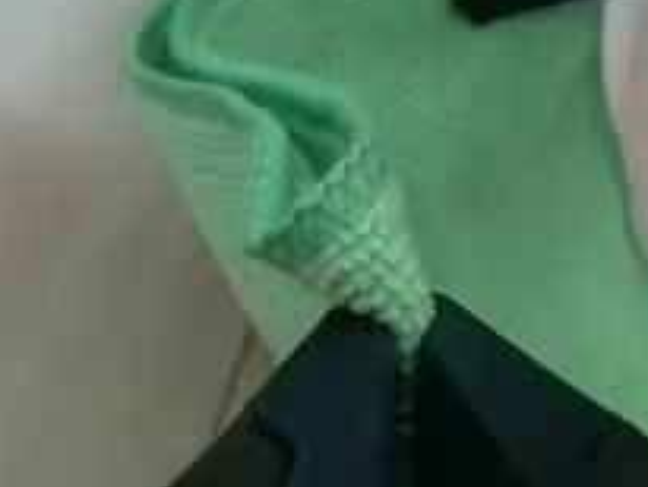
In camera coordinates, the spot at pixel (241,147) has a depth of 4.6 in.
The spot at pixel (83,128) lies at roughly 8.2 in from the camera.
The distance from the camera to the spot at pixel (311,131) is 4.6 in.
